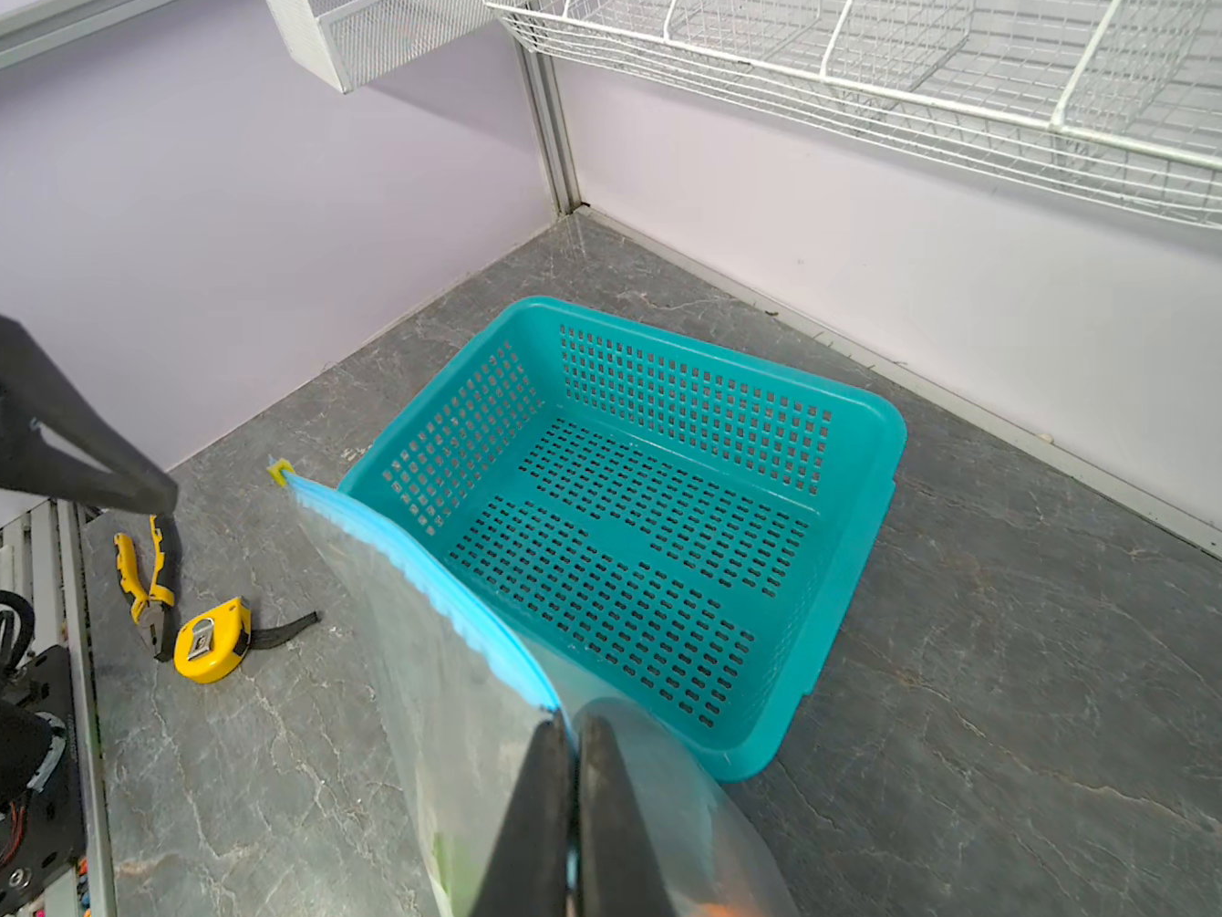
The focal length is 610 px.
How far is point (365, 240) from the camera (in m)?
0.773
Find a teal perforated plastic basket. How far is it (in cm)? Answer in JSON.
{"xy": [646, 484], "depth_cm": 54.3}
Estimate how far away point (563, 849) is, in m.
0.068
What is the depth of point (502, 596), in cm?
50.2
